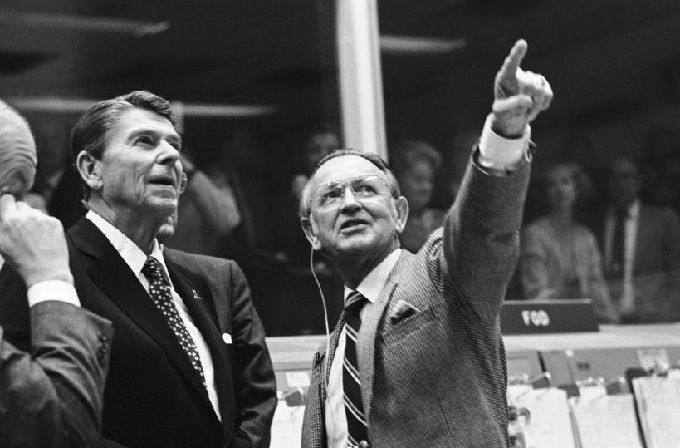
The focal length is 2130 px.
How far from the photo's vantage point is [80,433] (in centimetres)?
293

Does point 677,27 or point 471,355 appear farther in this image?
point 677,27

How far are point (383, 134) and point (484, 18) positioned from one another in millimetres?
1903

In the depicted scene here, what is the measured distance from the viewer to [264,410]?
466cm

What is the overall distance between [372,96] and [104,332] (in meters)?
5.36

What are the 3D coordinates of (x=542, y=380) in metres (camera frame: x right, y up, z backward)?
(0.66, -0.51, -6.99)

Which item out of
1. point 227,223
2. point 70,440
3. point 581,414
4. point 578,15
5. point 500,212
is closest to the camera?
point 70,440

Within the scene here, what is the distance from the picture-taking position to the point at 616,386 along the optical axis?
7.23 metres

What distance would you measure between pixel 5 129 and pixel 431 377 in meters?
1.25

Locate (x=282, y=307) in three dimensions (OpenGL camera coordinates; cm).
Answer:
(-22, -32, -818)

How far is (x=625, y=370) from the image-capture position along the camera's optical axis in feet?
24.3

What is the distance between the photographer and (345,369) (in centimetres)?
452

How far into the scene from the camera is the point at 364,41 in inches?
335

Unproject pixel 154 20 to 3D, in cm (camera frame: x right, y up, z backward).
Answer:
(-79, 87, -911)

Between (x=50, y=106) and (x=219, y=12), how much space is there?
4.74 ft

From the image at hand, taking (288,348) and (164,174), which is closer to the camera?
(164,174)

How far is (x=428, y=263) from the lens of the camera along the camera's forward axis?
14.1 ft

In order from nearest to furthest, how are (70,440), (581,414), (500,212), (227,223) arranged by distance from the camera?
(70,440), (500,212), (581,414), (227,223)

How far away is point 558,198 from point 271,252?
2780mm

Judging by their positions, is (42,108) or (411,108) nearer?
(42,108)

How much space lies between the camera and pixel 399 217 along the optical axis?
16.4 feet

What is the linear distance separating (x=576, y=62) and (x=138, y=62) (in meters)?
3.01

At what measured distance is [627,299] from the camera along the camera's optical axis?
10959 millimetres
